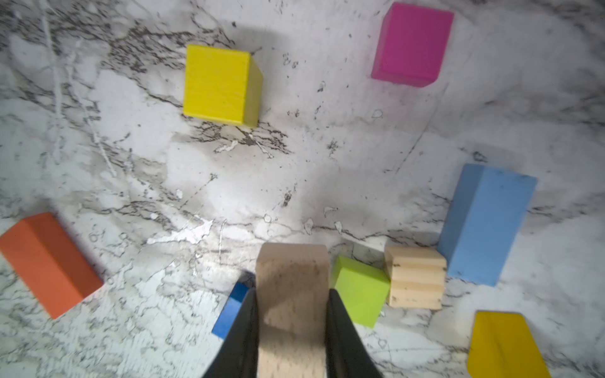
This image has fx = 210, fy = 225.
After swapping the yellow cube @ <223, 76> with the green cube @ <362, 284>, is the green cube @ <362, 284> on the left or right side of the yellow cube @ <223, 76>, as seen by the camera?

left

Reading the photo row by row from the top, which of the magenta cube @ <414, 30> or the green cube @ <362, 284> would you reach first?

the magenta cube

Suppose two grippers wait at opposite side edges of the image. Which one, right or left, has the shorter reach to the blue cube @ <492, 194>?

right

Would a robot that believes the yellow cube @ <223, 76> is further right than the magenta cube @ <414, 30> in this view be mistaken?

yes

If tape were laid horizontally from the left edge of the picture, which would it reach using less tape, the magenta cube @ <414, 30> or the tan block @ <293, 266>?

the tan block

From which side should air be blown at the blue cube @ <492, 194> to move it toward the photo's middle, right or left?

right

